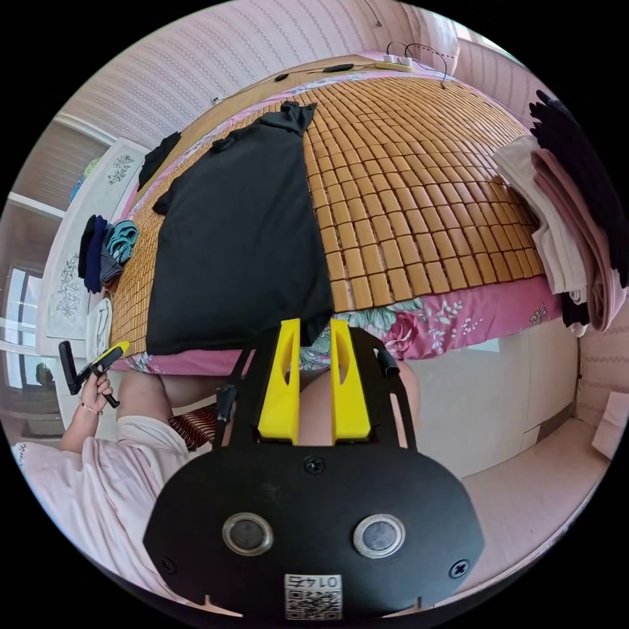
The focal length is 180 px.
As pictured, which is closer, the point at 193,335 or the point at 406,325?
the point at 406,325

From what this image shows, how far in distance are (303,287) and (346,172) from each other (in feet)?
0.70

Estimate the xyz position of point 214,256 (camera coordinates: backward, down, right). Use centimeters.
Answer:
(-31.2, -12.3, -19.5)

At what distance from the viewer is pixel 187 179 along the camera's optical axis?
418mm

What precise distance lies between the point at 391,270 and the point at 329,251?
3.44 inches

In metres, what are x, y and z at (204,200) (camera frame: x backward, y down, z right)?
(-0.362, -0.309, -0.285)

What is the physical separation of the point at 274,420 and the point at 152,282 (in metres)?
0.58

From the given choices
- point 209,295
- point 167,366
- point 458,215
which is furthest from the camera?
point 167,366

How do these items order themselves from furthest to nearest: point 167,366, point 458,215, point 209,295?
1. point 167,366
2. point 209,295
3. point 458,215

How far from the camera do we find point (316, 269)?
0.24m

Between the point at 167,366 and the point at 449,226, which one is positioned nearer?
the point at 449,226

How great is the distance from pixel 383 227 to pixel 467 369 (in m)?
0.79

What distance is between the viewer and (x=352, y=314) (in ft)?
0.74

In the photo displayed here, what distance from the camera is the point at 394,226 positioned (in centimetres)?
21.6

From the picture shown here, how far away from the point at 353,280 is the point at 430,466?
211mm

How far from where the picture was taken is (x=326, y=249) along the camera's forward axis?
0.796ft

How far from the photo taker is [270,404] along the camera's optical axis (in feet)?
0.22

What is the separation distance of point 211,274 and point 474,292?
16.48 inches

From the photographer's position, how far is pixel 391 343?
22.4 cm

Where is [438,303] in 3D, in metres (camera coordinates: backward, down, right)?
(-0.192, -0.021, 0.150)

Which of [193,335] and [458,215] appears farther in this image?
[193,335]

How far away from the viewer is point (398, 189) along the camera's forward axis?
217 mm

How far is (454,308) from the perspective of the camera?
7.31 inches
